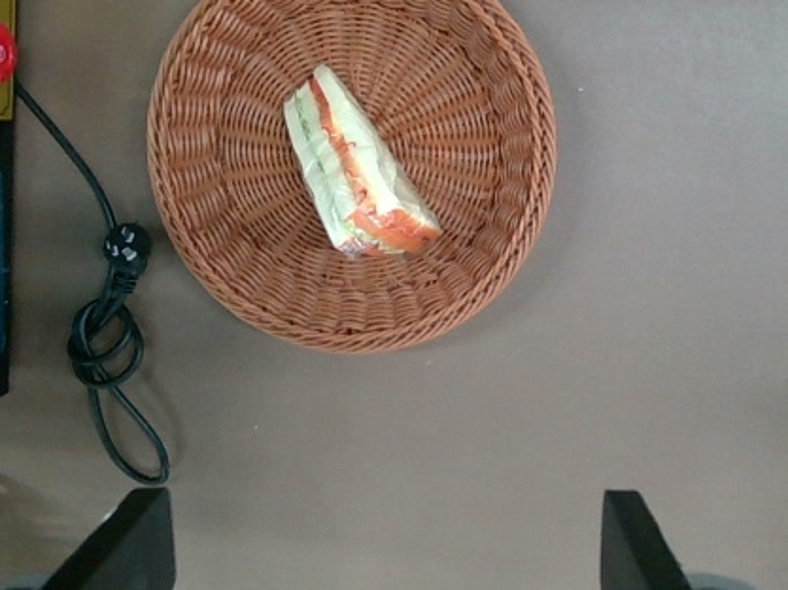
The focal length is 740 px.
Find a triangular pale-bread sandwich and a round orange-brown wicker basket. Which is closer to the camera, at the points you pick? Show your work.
Triangular pale-bread sandwich: pixel (356, 165), depth ≈ 47.3 cm
Round orange-brown wicker basket: pixel (225, 57), depth ≈ 54.1 cm
Comparison: 47.3 < 54.1
Answer: triangular pale-bread sandwich
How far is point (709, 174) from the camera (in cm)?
56.4
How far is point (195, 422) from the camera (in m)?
0.62
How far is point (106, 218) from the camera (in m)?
0.59
